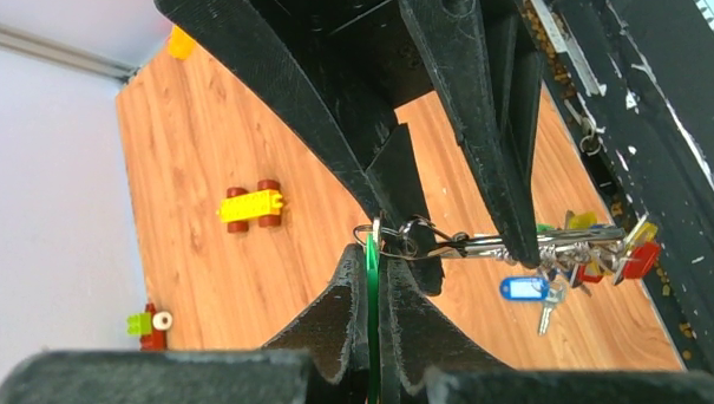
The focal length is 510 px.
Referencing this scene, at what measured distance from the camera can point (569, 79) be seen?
485 mm

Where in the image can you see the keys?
(591, 249)

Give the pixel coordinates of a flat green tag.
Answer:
(371,345)

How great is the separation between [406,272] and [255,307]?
614mm

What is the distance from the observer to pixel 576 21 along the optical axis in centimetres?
47.5

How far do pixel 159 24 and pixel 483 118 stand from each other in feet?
3.09

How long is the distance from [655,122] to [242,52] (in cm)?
40.4

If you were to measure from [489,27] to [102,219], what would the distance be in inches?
33.95

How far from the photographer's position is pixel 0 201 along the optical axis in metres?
0.77

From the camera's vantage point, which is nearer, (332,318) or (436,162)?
(332,318)

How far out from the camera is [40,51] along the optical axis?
898 millimetres

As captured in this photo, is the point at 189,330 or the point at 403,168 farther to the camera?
the point at 189,330

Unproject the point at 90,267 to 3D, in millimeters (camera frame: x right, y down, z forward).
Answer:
(-422, 104, 825)

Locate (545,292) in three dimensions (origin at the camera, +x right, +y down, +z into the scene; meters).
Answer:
(0.173, 0.082, 0.459)

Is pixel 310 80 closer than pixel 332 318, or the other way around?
pixel 332 318

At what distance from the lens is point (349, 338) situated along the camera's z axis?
83 millimetres

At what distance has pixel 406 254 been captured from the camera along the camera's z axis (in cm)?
15.5

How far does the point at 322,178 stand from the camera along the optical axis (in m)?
0.65

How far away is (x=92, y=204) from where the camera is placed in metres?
0.87
